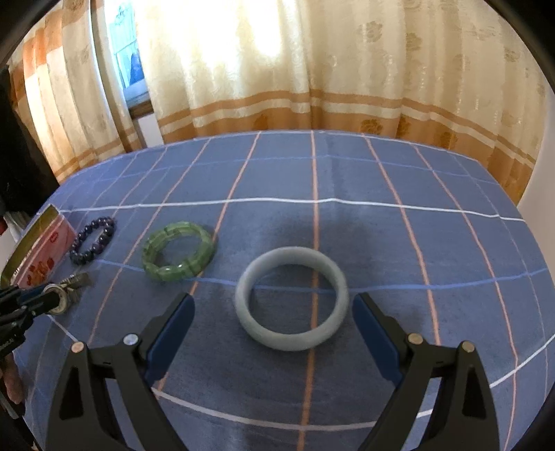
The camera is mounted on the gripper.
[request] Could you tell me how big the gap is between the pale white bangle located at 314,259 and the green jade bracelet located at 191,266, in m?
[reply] 0.04 metres
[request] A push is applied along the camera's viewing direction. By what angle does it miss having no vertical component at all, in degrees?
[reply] 45 degrees
